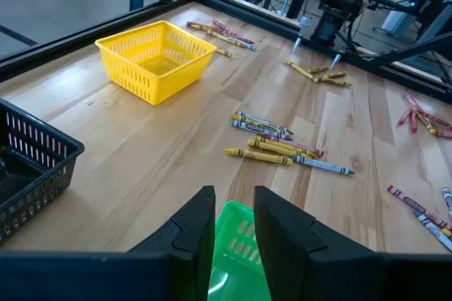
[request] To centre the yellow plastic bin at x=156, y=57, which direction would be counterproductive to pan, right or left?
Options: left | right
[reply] right
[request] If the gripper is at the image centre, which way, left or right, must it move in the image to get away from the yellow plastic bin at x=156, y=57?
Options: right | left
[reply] right
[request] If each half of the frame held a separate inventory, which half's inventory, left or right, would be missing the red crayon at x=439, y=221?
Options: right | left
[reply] left
